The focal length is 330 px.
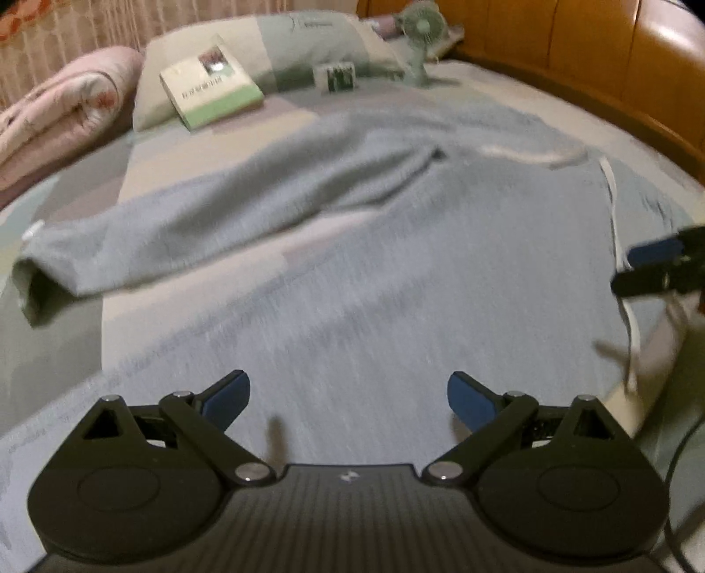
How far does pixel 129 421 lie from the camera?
6.9cm

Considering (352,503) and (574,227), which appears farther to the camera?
(574,227)

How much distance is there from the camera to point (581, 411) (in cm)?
7.3

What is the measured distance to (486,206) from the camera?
0.283 m

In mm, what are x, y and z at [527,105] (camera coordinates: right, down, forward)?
(399, -422, 558)

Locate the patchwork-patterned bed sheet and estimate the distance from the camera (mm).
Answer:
(185, 158), 433 mm

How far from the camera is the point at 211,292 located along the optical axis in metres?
0.240

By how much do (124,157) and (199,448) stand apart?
26.56 inches

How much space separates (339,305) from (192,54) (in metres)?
0.740

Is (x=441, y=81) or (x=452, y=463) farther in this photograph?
(x=441, y=81)

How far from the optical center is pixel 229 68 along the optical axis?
55.3 cm

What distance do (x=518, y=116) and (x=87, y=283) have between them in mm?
653

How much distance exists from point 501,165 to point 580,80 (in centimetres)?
72.3

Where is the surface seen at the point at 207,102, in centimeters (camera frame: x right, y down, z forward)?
(-28.6, -39.3, 53.6)

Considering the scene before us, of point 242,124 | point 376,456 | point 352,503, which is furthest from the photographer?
point 242,124

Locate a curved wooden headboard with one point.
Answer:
(573, 52)

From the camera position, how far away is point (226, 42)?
552mm

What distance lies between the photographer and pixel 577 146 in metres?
0.359

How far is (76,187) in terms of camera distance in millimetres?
451
